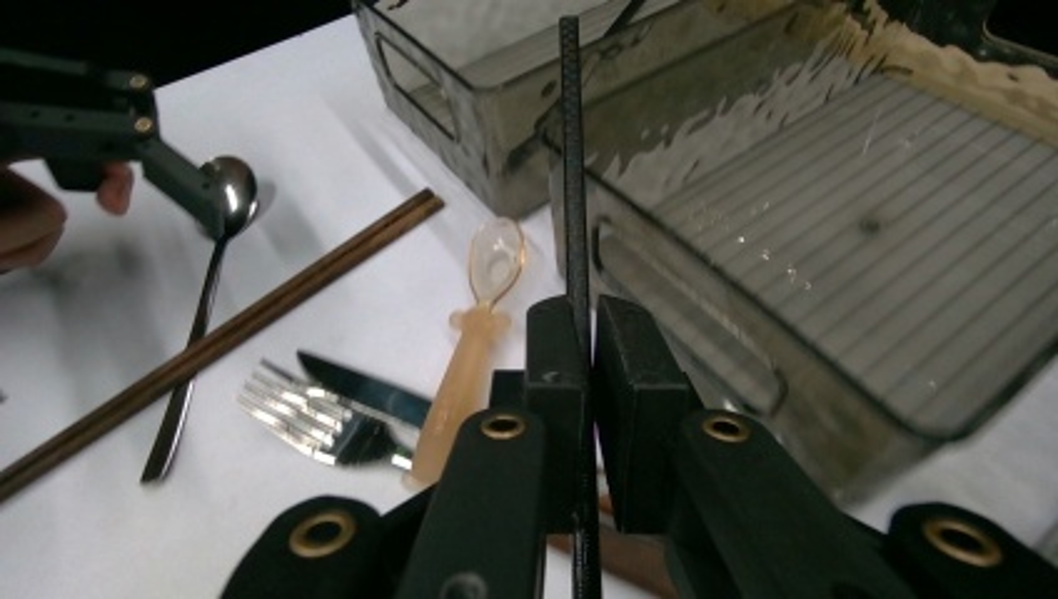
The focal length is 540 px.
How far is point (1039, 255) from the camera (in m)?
0.227
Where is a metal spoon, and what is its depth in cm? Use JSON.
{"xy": [230, 170], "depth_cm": 29.7}
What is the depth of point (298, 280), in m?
0.264
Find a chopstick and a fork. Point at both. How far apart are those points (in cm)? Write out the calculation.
Chopstick: at (397, 220), depth ≈ 28.5 cm
Fork: at (340, 430), depth ≈ 21.5 cm
Offset across the image ≈ 9.3 cm
Depth offset = 28.5 - 21.5 = 7.0 cm
Distance = √(offset across the image² + depth offset²) = √(9.3² + 7.0²) = 11.6 cm
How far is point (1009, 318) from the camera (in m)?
0.211
